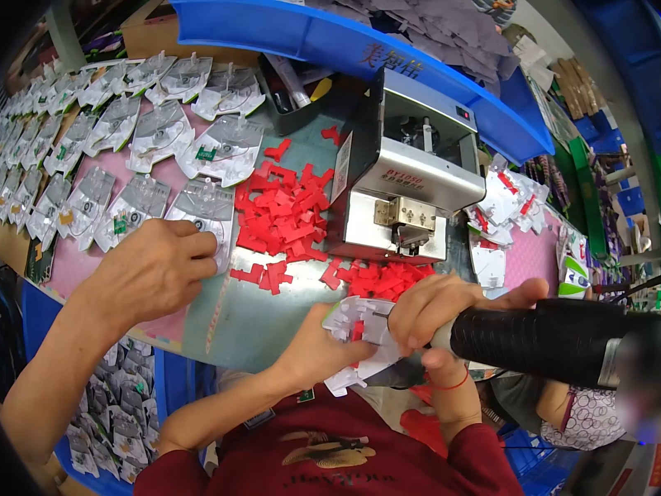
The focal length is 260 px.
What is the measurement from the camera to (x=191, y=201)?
0.266 metres

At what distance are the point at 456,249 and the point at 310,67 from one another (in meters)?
0.359

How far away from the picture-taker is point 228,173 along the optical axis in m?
0.275

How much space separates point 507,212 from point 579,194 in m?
0.748

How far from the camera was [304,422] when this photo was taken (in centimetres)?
31.0

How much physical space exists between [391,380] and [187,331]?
0.270 m

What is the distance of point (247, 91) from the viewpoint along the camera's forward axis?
1.002ft

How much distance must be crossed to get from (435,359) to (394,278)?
0.173m

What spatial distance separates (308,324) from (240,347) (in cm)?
10.6

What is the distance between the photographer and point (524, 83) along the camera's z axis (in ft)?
0.940

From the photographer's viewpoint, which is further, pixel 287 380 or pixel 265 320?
pixel 265 320

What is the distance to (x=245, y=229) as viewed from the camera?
284 millimetres

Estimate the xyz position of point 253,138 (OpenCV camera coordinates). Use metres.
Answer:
(-0.100, -0.139, 0.294)

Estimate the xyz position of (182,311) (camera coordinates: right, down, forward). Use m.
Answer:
(-0.172, 0.071, 0.252)

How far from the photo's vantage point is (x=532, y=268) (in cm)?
43.0

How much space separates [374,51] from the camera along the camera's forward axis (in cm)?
20.6

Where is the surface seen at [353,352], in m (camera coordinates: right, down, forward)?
(0.019, 0.090, 0.207)

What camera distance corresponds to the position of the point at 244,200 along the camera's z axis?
11.07 inches

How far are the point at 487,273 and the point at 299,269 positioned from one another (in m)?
0.297
